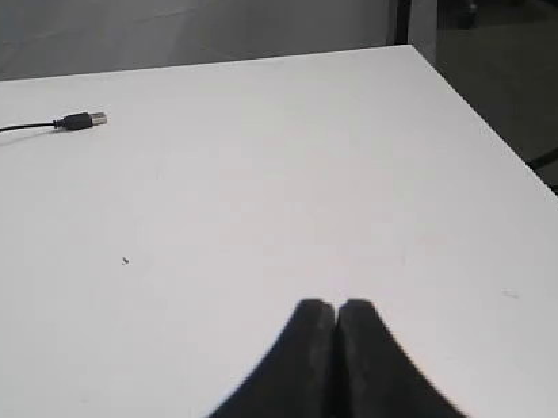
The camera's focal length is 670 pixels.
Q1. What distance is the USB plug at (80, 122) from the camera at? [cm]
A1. About 53.9 cm.

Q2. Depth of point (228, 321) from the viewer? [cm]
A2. Looks like 36.1 cm.

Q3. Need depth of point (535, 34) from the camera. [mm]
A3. I'd say 2625 mm.

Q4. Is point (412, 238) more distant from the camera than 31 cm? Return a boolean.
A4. True

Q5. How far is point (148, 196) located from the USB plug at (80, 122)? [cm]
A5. They're about 11.9 cm apart.

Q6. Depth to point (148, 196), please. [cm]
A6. Roughly 46.1 cm from the viewpoint.

